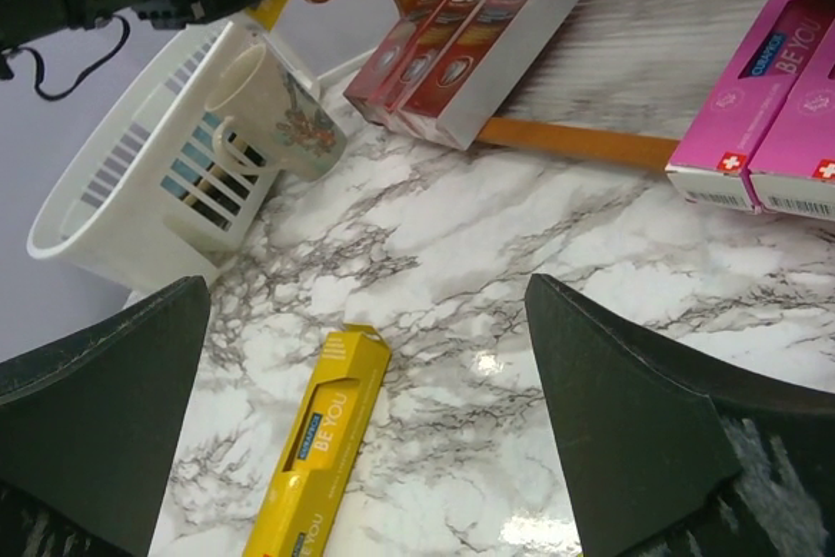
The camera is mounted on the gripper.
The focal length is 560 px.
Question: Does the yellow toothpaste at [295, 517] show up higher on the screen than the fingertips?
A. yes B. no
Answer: B

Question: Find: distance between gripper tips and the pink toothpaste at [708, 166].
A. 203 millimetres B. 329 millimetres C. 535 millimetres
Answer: A

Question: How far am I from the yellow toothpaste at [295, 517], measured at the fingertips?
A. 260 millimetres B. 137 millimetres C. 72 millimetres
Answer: A

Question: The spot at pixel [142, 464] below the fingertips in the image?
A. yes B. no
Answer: A

